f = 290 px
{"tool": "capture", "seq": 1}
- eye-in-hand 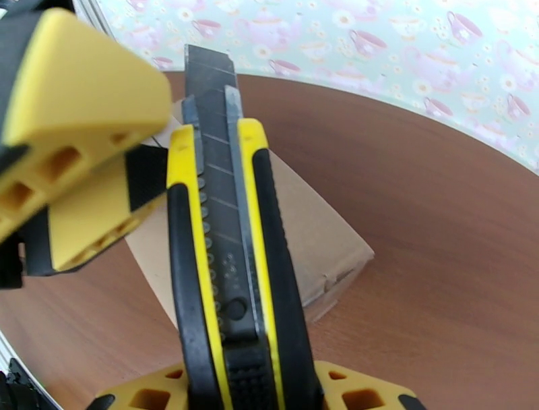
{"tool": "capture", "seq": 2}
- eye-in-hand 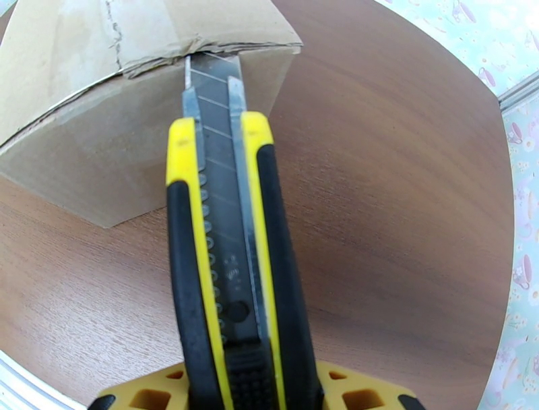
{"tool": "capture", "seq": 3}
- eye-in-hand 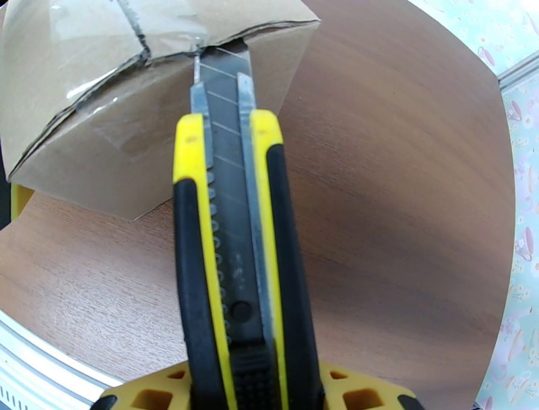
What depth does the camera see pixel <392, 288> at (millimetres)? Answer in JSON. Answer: {"answer_mm": 259}
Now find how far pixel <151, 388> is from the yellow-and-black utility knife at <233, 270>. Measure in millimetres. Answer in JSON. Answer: {"answer_mm": 39}
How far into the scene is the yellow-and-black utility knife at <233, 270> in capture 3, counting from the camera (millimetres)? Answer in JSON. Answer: {"answer_mm": 67}
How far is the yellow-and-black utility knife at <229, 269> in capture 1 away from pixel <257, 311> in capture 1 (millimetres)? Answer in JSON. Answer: {"answer_mm": 12}
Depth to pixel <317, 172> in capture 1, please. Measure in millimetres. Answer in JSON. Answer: {"answer_mm": 395}
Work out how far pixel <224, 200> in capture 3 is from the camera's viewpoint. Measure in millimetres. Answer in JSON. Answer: {"answer_mm": 70}
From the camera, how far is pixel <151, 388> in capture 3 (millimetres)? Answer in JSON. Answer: {"answer_mm": 60}
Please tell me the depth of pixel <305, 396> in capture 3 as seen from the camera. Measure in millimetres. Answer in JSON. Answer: {"answer_mm": 60}
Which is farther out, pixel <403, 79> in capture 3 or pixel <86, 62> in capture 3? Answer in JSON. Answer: {"answer": "pixel <403, 79> in capture 3"}
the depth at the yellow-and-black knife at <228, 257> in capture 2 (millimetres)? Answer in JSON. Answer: {"answer_mm": 69}
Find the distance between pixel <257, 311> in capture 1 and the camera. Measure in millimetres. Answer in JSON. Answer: {"answer_mm": 67}
